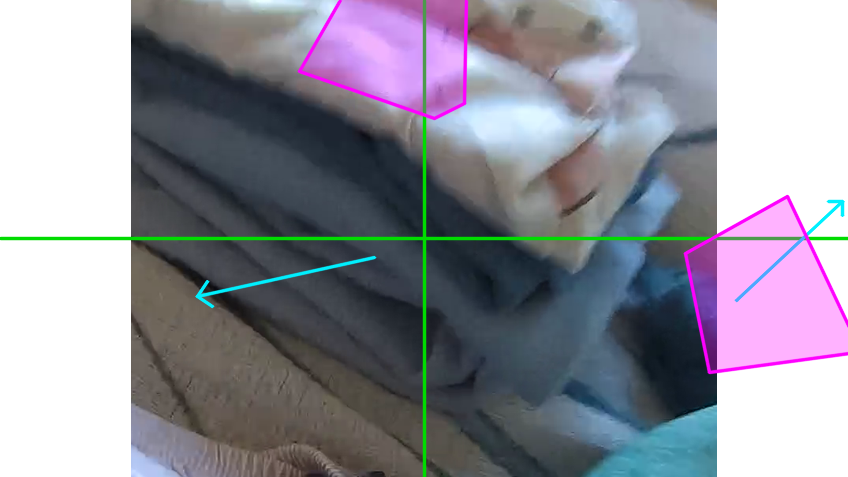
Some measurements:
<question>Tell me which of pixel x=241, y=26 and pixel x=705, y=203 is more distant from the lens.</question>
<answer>Looking at pixel x=241, y=26 and pixel x=705, y=203, the one further back is pixel x=705, y=203.</answer>
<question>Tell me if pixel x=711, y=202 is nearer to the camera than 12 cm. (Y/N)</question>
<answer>N</answer>
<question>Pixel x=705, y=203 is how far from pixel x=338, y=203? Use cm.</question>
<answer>The distance of pixel x=338, y=203 from pixel x=705, y=203 is about 20.4 cm.</answer>
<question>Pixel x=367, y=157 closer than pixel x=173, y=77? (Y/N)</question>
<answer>Y</answer>
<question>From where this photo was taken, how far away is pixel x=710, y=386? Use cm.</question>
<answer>The camera is separated from pixel x=710, y=386 by 21.2 cm.</answer>
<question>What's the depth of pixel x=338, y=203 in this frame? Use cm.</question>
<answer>Pixel x=338, y=203 has a depth from the camera of 19.1 cm.</answer>
